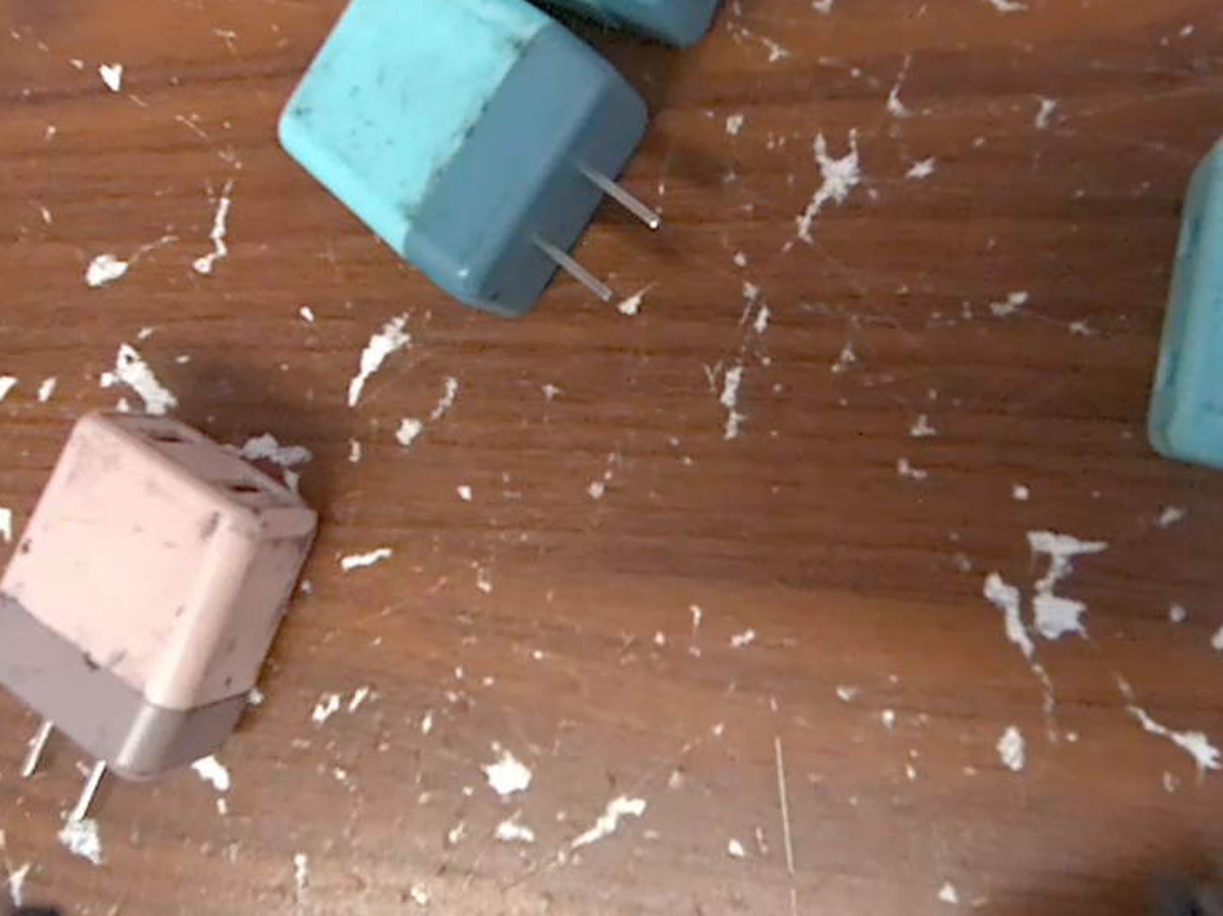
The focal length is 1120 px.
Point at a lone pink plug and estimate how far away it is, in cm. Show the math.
Location: (150, 601)
Endpoints: (21, 537), (267, 656)
Size in the image = sqrt((267 - 21)**2 + (656 - 537)**2) = 273 px
True size ~ 4.6 cm
Distance = focal length * true size / size in the image = 1120 * 4.6 / 273 = 18.9 cm
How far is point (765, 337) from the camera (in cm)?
18.6
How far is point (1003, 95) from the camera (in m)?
0.178
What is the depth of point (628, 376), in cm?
19.2
